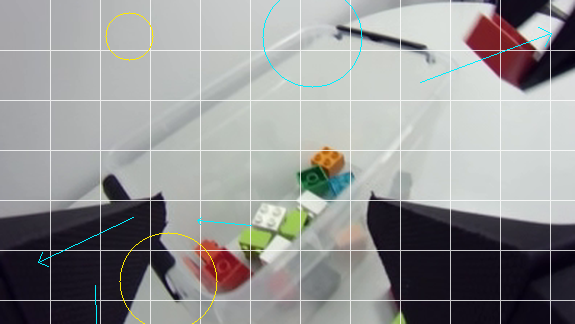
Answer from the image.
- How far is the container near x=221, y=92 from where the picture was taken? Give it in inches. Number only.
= 12.0
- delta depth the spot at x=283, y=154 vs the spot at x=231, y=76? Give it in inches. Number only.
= 3.4
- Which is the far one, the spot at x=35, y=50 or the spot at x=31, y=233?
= spot at x=35, y=50
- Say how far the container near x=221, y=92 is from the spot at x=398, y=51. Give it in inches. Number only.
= 6.9
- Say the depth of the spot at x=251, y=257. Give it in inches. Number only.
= 13.7
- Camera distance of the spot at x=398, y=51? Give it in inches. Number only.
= 11.5
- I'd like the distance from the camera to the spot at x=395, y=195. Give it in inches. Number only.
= 11.5
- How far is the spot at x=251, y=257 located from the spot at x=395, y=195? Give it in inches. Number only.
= 6.5
